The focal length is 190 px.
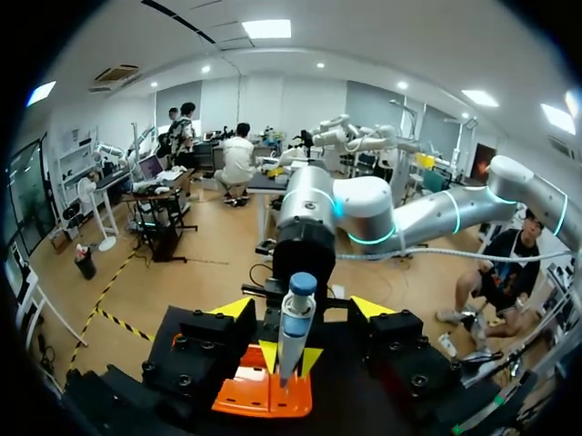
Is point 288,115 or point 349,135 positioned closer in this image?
point 349,135

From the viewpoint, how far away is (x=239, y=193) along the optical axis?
283.7 centimetres

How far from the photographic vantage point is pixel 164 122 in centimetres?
384.0

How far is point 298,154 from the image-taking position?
6.122 feet

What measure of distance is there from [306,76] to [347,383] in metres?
5.15

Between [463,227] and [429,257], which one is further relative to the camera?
[429,257]

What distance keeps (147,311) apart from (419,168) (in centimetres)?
522.1

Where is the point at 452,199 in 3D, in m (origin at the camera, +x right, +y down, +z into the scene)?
(0.326, -0.061, 0.318)

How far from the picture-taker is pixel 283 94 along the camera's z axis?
3.81 m

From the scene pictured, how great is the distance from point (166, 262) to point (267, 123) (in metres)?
3.81

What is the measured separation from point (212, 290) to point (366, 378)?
142.0cm

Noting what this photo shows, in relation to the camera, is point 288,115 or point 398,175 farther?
point 288,115

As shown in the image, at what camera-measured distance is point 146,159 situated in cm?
134.9

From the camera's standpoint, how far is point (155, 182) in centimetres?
128.3

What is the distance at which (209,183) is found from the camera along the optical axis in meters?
3.14

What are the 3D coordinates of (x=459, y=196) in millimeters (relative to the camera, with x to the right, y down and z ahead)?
(350, -68, 315)

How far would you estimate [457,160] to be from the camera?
10.150 ft
